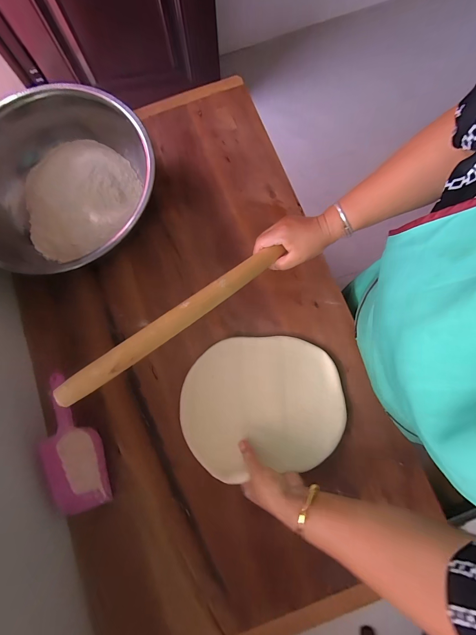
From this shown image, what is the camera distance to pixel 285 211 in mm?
560

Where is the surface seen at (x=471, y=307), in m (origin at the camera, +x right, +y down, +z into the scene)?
(0.143, -0.006, 0.171)

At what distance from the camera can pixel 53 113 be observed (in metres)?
0.496

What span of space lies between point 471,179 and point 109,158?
1.953 ft

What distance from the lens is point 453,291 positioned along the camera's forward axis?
0.183m

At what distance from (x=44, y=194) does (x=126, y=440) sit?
49.9cm

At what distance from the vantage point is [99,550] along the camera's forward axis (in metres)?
0.444

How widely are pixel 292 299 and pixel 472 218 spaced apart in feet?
1.151

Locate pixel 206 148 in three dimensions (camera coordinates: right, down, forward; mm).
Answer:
(-71, -367, 588)

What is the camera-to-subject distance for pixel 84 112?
0.507 meters

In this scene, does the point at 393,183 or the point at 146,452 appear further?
the point at 146,452

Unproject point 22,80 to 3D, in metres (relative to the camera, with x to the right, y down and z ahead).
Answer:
(-1.000, -1.093, 1.223)

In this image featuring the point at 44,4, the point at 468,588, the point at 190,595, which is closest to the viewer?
the point at 468,588

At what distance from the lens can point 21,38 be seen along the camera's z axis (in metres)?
1.102

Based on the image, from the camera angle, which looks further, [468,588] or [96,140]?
[96,140]

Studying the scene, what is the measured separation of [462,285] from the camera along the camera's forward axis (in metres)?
0.179

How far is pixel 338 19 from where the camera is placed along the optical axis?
166.9 centimetres

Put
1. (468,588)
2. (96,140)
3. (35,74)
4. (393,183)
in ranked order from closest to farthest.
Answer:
(468,588), (393,183), (96,140), (35,74)

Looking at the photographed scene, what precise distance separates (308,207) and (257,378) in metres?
1.412

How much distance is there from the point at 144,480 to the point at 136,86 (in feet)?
5.237

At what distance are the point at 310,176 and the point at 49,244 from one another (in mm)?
1450

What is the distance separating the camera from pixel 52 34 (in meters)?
1.099

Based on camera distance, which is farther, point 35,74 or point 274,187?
point 35,74
